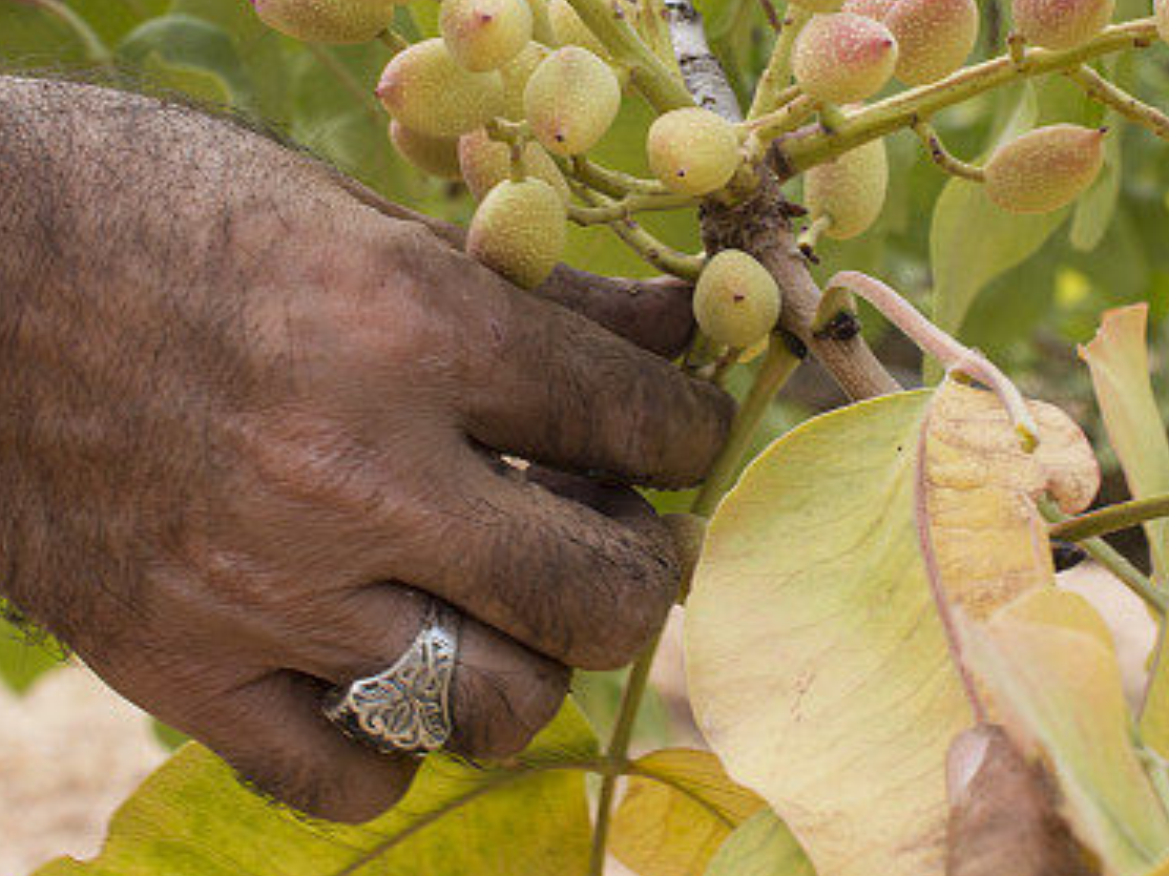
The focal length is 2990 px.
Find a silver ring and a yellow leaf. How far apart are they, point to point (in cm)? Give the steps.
Silver ring: at (404, 691), depth ≈ 36.9 cm
Yellow leaf: at (322, 874), depth ≈ 38.9 cm
Offset across the image ≈ 3.0 cm
Depth offset = 38.9 - 36.9 = 2.0 cm
Total distance = √(offset across the image² + depth offset²) = √(3.0² + 2.0²) = 3.6 cm
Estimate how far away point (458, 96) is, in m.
0.356
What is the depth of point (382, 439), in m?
0.367
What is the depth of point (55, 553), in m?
0.379
